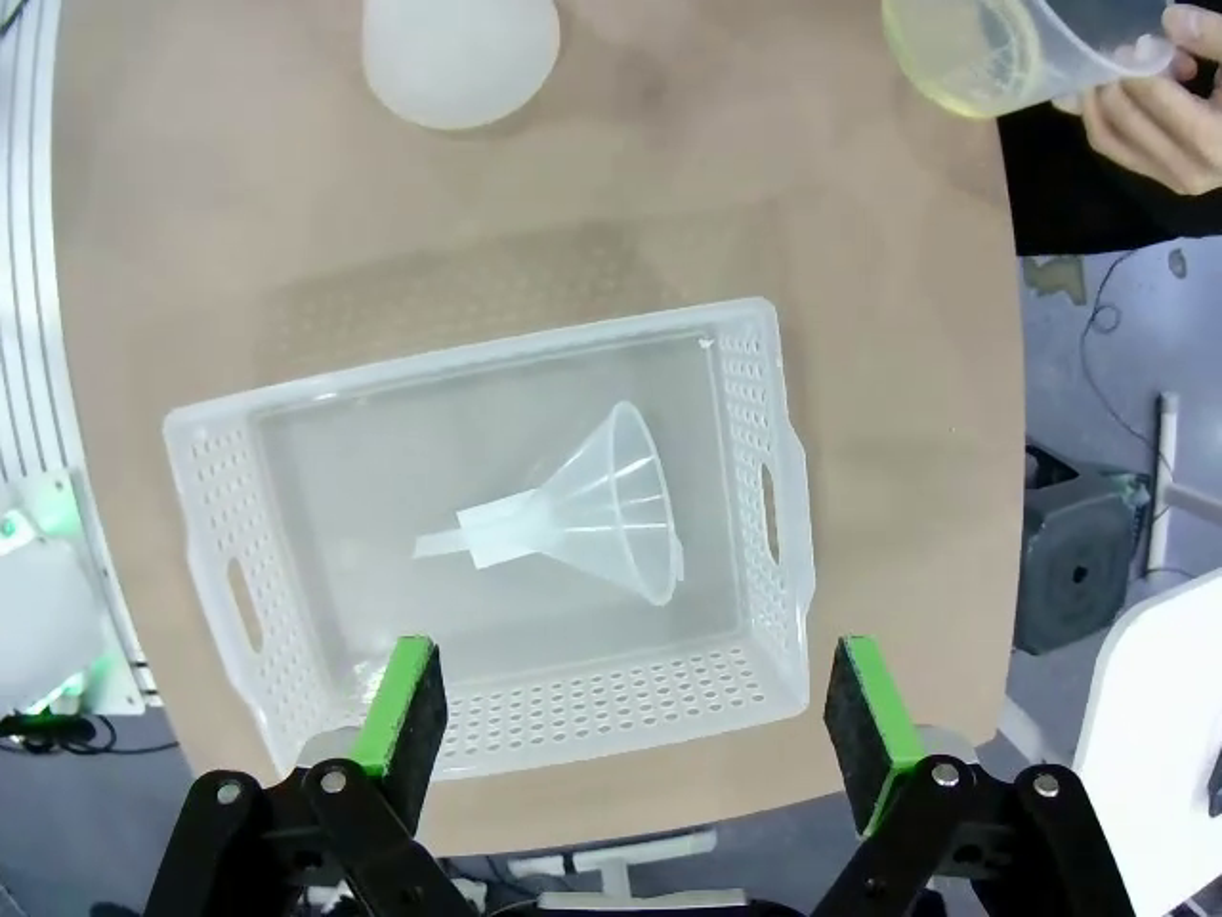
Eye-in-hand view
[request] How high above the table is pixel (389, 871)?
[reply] 307mm
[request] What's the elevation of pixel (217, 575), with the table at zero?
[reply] 74mm
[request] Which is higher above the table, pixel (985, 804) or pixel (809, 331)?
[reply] Pixel (985, 804)
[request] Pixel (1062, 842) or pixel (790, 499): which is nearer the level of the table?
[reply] Pixel (790, 499)
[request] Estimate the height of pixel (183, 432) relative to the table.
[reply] 73mm
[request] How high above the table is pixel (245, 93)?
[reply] 0mm
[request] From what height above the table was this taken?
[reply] 370mm
